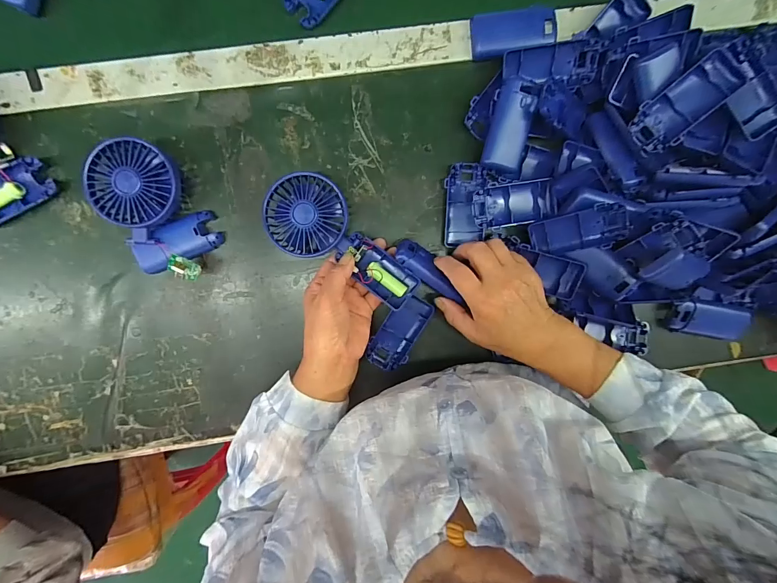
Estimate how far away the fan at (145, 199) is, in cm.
39.1
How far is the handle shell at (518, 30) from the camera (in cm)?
39.5
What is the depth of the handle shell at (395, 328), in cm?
43.6
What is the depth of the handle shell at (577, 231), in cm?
38.9
